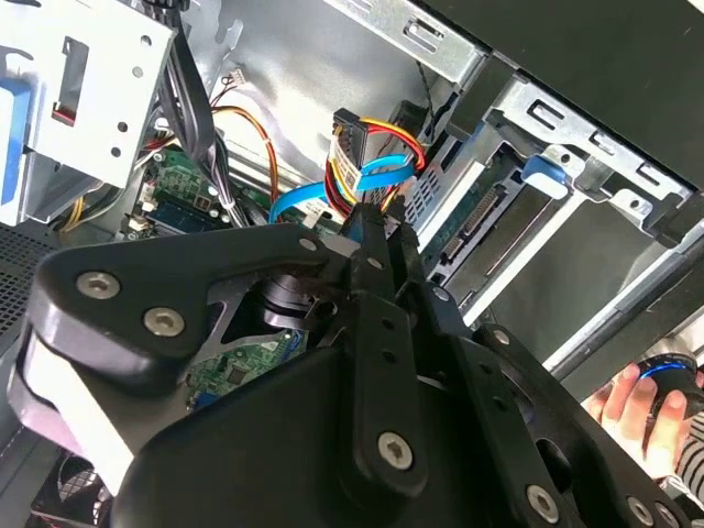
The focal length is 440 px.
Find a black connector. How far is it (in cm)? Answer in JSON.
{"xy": [353, 138], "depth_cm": 18.8}
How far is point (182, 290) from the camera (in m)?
0.08
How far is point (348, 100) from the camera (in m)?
0.30
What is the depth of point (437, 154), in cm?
22.1
